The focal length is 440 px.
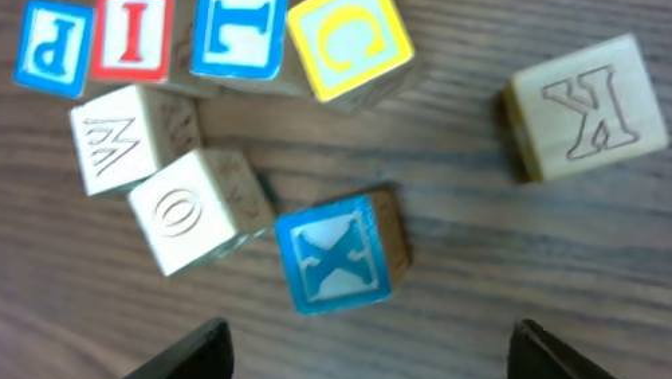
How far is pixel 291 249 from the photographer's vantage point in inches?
5.02

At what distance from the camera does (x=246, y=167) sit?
6.30 inches

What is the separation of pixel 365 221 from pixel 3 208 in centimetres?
18.0

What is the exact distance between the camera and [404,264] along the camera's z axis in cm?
14.1

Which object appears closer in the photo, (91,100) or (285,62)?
(285,62)

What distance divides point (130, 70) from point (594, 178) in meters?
0.15

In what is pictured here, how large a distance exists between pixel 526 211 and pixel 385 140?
0.05 m

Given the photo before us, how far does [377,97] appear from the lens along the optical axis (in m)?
0.14

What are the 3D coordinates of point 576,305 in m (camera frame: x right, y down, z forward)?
(0.076, 0.037, 0.131)

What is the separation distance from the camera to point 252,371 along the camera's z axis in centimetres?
16.9

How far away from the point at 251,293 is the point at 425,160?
0.270 feet

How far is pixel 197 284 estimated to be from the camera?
175 millimetres

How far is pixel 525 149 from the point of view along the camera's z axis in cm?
12.1

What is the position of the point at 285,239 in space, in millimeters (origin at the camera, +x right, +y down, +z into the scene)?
(-14, 15, 128)

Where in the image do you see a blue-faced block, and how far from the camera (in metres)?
[240, 27], 0.132 metres

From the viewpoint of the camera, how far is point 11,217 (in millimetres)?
206

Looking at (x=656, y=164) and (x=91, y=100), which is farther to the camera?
(x=91, y=100)
